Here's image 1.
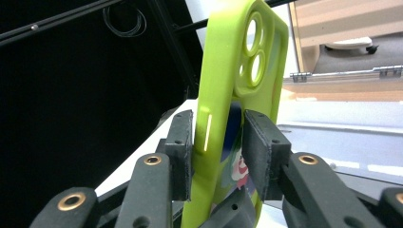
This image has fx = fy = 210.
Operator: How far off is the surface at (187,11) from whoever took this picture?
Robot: 1.40 metres
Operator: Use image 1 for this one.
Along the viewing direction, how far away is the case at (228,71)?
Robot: 0.07 metres
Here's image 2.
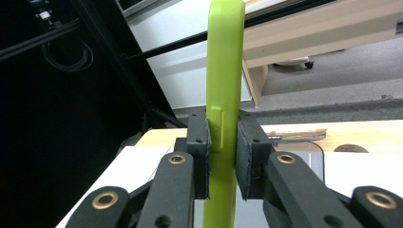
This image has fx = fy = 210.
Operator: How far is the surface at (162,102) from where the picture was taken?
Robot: 1.66 metres
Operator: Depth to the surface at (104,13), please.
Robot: 1.31 metres
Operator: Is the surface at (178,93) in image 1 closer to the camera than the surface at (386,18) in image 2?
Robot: no
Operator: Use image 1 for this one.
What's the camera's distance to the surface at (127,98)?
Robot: 1.41 metres
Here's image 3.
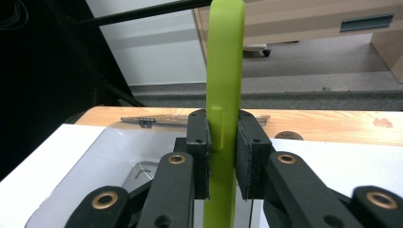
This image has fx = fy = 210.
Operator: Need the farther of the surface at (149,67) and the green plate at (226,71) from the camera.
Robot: the surface at (149,67)
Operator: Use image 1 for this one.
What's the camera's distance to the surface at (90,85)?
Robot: 1.22 metres
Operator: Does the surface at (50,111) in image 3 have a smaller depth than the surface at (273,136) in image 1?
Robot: no
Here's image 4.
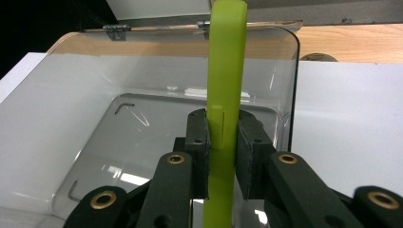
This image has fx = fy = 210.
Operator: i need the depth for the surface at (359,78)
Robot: 0.22 metres
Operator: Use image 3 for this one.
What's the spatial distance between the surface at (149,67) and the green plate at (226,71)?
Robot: 1.67 metres
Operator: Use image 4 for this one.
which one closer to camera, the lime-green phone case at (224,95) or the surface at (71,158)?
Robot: the lime-green phone case at (224,95)
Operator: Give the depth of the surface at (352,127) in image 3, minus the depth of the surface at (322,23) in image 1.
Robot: -0.87 metres
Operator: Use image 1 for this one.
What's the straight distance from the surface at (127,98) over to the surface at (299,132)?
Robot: 1.25 metres
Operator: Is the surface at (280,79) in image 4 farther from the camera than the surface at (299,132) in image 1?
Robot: no
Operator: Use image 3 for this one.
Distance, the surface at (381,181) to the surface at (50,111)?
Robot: 1.60 metres
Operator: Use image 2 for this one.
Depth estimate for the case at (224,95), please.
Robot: 0.09 metres
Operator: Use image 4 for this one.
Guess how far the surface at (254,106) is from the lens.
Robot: 0.23 metres
